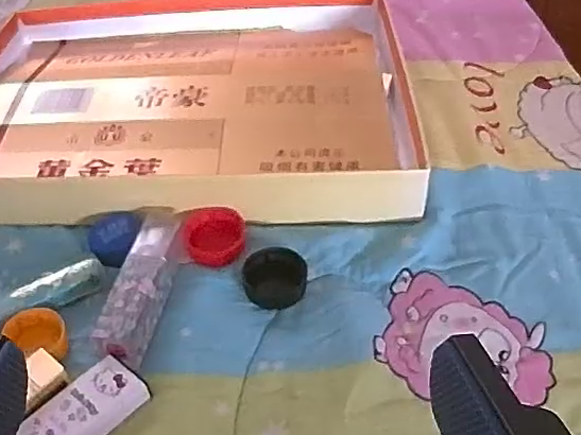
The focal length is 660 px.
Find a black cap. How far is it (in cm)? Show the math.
Pixel: (272, 274)
Opposite edges: (242, 279), (307, 279)
Size in the image = 307 - 242 = 65 px
True size: about 3.0 cm
Depth = focal length * true size / size in the image = 660 * 3.0 / 65 = 30.5 cm
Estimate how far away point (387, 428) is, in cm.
23.7
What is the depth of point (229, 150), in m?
0.386
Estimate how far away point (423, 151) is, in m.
0.325
